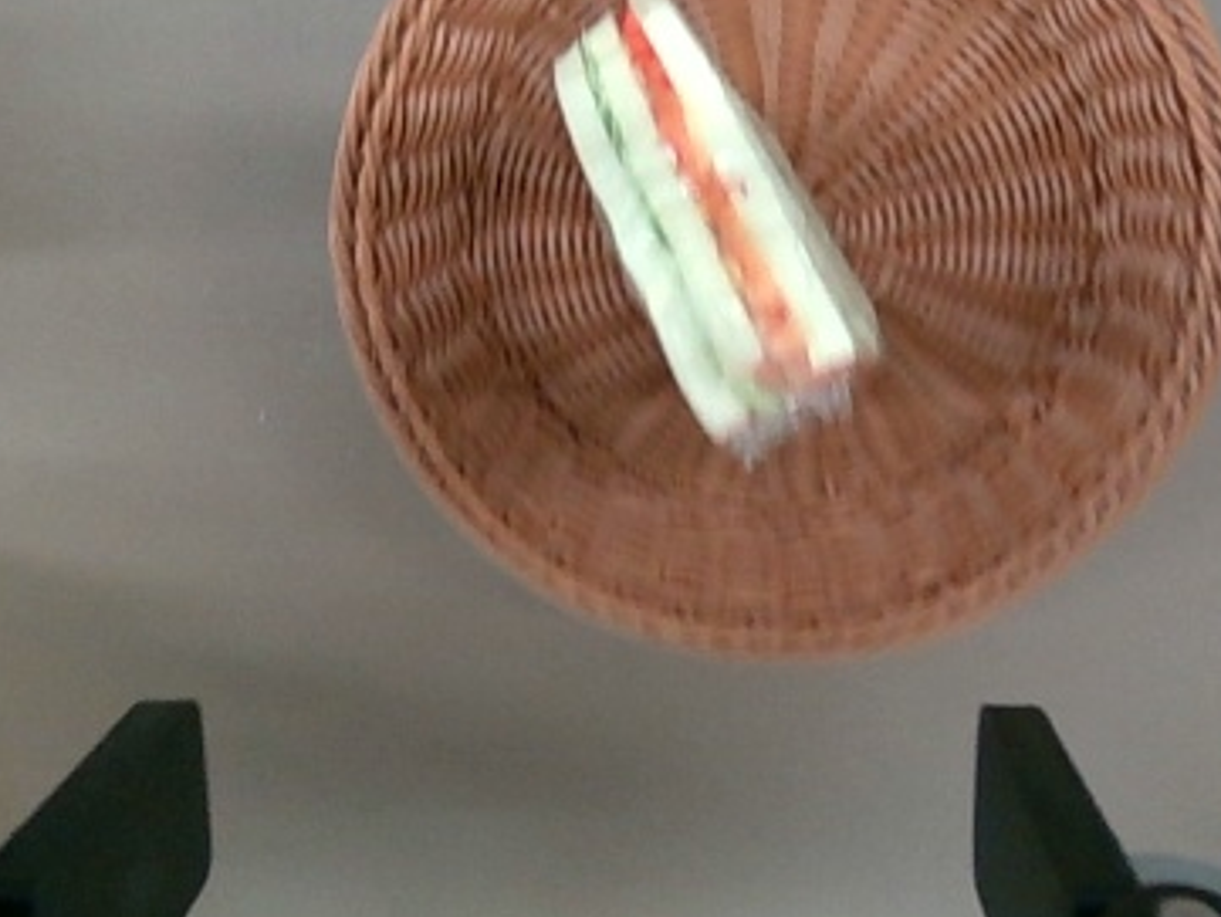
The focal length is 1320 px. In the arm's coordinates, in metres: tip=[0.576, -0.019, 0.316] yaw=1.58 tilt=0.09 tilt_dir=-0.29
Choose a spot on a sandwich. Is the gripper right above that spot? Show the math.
Sandwich: pixel (762, 316)
Where the gripper would land: (671, 298)
Gap right in the picture ≈ 0.026 m
Gap up in the picture ≈ -0.002 m
Picture right, in the arm's axes = (cos(yaw), sin(yaw)) = (cos(1.58), sin(1.58)) = (-0.009, 1.000)
Picture up, in the arm's axes = (-sin(yaw), cos(yaw)) = (-1.000, -0.009)
Move = gap right · picture right + gap up · picture up = 0.026 · (-0.009, 1.000) + (-0.002) · (-1.000, -0.009) = (0.002, 0.026) m
Goal = tip + move = (0.576, -0.019) + (0.002, 0.026) = (0.578, 0.007) m
Length of the move = √(0.002² + 0.026²) = 0.026 m
Lined up (within 0.02 m)? 0.026 ≥ 0.02, so no
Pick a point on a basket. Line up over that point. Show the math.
Basket: pixel (979, 62)
Where the gripper would land: (671, 298)
Gap right in the picture ≈ 0.102 m
Gap up in the picture ≈ 0.058 m
Picture right, in the arm's axes = (cos(yaw), sin(yaw)) = (cos(1.58), sin(1.58)) = (-0.009, 1.000)
Picture up, in the arm's axes = (-sin(yaw), cos(yaw)) = (-1.000, -0.009)
Move = gap right · picture right + gap up · picture up = 0.102 · (-0.009, 1.000) + 0.058 · (-1.000, -0.009) = (-0.059, 0.101) m
Goal = tip + move = (0.576, -0.019) + (-0.059, 0.101) = (0.517, 0.082) m
Length of the move = √((-0.059)² + 0.101²) = 0.117 m
Lined up before moving (within 0.02 m)? 0.117 ≥ 0.02, so no
